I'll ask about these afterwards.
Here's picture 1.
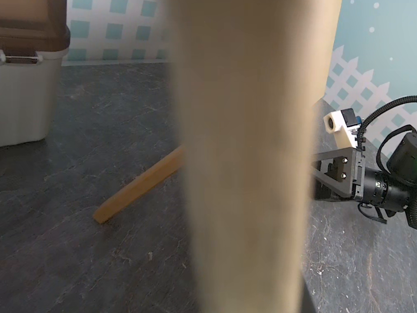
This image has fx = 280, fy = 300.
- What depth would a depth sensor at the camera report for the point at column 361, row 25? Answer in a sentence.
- As far as I can tell, the point at column 361, row 25 is 71.6 cm from the camera.
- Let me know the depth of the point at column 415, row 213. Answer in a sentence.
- The depth at the point at column 415, row 213 is 37.9 cm.
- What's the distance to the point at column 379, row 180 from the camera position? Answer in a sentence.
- The z-distance from the camera to the point at column 379, row 180 is 38.7 cm.
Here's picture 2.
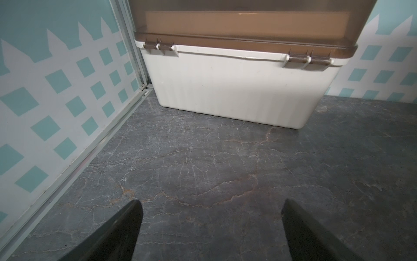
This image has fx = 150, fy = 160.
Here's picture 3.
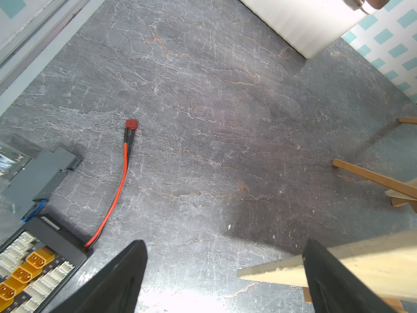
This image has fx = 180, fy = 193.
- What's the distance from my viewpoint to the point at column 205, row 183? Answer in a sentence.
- The depth of the point at column 205, row 183 is 25.8 cm.
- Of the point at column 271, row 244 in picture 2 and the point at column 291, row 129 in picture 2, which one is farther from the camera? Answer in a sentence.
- Measured from the camera, the farther of the point at column 291, row 129 in picture 2 and the point at column 271, row 244 in picture 2 is the point at column 291, row 129 in picture 2.
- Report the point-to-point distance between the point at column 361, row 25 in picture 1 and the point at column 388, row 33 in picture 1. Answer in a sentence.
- The vector from the point at column 361, row 25 in picture 1 to the point at column 388, row 33 in picture 1 has a length of 8.1 cm.
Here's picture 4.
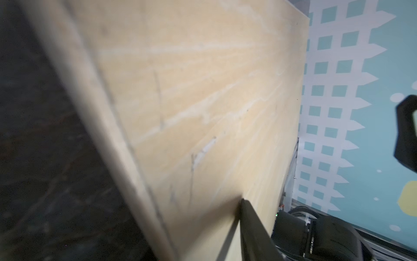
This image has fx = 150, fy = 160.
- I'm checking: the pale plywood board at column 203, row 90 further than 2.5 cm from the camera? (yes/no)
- Yes.
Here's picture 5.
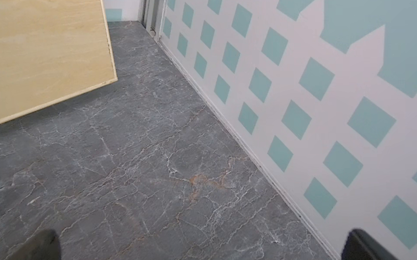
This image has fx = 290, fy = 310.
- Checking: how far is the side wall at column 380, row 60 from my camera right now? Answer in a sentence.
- Along the camera's viewing axis, the side wall at column 380, row 60 is 23.9 cm out.
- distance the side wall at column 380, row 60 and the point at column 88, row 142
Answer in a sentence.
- Going straight from the side wall at column 380, row 60 to the point at column 88, row 142 covers 27.6 cm.
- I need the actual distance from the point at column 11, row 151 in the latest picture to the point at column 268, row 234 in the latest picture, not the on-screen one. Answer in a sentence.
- The real-world distance between the point at column 11, row 151 in the latest picture and the point at column 268, row 234 in the latest picture is approximately 24.2 cm.
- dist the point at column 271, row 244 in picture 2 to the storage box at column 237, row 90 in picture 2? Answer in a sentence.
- The point at column 271, row 244 in picture 2 and the storage box at column 237, row 90 in picture 2 sit about 19.9 cm from each other.
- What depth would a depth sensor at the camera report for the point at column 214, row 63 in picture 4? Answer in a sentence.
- The range from the camera to the point at column 214, row 63 in picture 4 is 5.2 cm.
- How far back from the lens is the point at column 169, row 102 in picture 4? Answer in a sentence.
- The point at column 169, row 102 in picture 4 appears at a camera distance of 4.4 cm.
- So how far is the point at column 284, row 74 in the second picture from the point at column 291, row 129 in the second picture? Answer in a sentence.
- The point at column 291, row 129 in the second picture lies at a distance from the point at column 284, row 74 in the second picture of about 11.5 cm.
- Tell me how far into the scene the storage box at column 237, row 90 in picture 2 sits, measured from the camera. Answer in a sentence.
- Looking through the camera, the storage box at column 237, row 90 in picture 2 is about 24.5 cm away.
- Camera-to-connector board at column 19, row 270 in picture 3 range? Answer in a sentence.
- The connector board at column 19, row 270 in picture 3 has a depth from the camera of 18.0 cm.
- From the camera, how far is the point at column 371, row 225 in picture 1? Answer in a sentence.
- Relative to the camera, the point at column 371, row 225 in picture 1 sits at a depth of 49.1 cm.
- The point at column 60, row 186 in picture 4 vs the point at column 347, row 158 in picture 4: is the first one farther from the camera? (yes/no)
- No.
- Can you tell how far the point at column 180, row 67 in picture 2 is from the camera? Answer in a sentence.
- From the lens, the point at column 180, row 67 in picture 2 is about 24.3 cm away.
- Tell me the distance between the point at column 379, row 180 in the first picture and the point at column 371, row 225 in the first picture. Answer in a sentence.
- distance from the point at column 379, row 180 in the first picture to the point at column 371, row 225 in the first picture is roughly 14.6 cm
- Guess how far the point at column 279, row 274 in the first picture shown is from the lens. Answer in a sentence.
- The point at column 279, row 274 in the first picture shown has a depth from the camera of 6.5 cm.
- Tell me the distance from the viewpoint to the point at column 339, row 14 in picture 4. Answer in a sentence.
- The point at column 339, row 14 in picture 4 lies at roughly 35.2 cm from the camera.
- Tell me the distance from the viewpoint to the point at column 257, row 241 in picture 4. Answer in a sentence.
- Along the camera's viewing axis, the point at column 257, row 241 in picture 4 is 6.2 cm out.
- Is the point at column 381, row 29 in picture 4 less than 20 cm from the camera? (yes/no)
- No.
